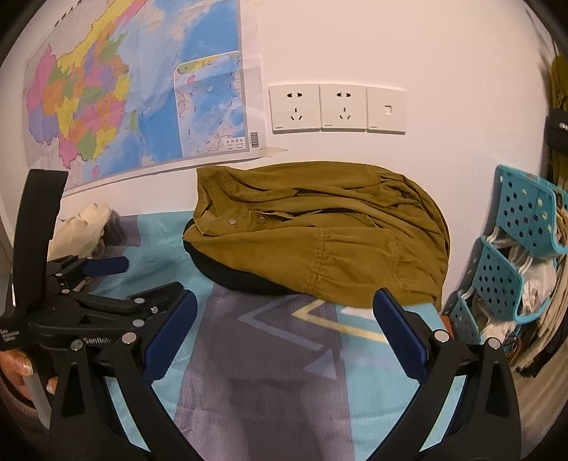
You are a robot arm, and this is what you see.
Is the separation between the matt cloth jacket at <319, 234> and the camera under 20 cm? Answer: no
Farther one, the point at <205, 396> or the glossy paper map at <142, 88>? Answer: It would be the glossy paper map at <142, 88>.
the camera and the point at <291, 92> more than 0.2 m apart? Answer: yes
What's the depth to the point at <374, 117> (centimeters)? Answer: Roughly 33 cm from the viewpoint.
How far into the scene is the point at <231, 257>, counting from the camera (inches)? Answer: I'd estimate 12 in.
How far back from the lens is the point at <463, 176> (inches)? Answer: That's 15 in.
